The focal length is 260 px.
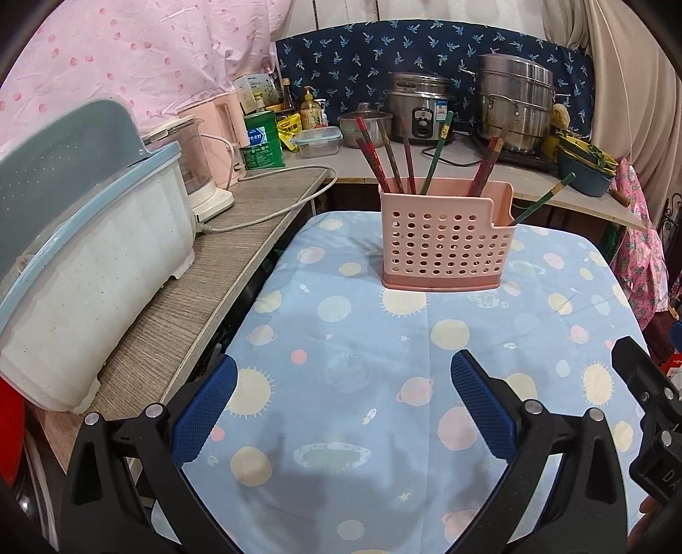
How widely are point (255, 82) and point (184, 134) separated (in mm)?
673

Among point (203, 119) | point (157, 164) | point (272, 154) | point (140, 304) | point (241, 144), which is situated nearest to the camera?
point (157, 164)

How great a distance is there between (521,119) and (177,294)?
0.948 metres

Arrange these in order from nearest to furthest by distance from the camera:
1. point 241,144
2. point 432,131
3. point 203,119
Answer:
point 203,119
point 241,144
point 432,131

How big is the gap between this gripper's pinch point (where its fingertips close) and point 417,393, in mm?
178

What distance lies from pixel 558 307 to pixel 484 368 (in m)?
0.179

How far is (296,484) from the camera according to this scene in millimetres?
196

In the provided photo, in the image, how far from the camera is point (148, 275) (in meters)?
0.273

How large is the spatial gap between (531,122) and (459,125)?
18.75 inches

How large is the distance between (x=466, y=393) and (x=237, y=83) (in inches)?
45.94

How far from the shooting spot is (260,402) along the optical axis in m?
0.268

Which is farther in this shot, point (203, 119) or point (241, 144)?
point (241, 144)

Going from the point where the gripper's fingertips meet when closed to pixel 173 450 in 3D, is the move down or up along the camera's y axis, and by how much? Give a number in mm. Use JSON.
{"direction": "down", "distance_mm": 17}

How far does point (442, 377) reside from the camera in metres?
0.267

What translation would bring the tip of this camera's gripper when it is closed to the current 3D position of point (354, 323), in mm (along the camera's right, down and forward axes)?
(16, 27, 211)

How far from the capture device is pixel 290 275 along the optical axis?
423 millimetres

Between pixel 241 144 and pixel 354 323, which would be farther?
pixel 241 144

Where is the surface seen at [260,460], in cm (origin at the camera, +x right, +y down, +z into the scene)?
(-8.5, 19.4, 21.6)

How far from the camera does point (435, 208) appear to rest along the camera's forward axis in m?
0.285

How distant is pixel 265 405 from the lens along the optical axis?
26.6 centimetres

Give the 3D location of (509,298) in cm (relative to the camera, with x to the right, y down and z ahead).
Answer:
(25.1, 3.2, 33.4)

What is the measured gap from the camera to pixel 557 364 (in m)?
0.238

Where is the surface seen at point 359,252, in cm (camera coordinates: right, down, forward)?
(3.0, -4.1, 45.1)

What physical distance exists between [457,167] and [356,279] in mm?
498

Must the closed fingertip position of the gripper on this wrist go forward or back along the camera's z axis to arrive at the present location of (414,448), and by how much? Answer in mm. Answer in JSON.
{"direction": "forward", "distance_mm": 83}

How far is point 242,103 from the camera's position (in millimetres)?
846

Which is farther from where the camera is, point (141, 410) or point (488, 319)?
point (488, 319)
